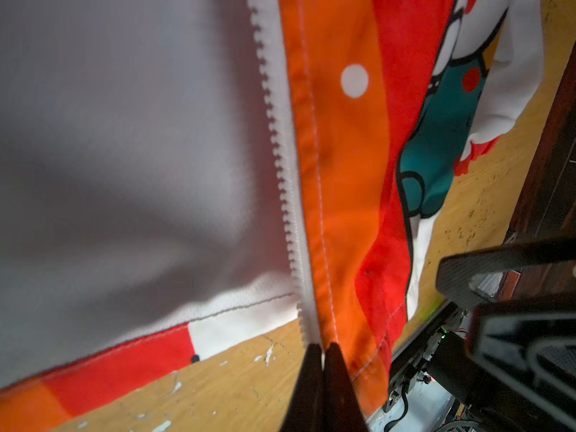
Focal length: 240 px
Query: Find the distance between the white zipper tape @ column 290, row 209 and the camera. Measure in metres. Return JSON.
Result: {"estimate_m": 0.081}
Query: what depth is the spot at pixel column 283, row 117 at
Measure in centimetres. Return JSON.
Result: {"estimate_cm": 7.1}
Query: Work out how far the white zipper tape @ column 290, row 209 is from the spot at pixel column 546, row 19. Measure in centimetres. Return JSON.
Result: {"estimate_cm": 33.0}
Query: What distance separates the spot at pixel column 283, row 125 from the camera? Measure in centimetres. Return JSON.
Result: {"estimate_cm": 7.2}
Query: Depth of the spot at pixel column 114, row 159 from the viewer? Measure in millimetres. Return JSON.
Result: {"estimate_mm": 75}
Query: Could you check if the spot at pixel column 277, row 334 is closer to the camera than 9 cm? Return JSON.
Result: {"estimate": false}
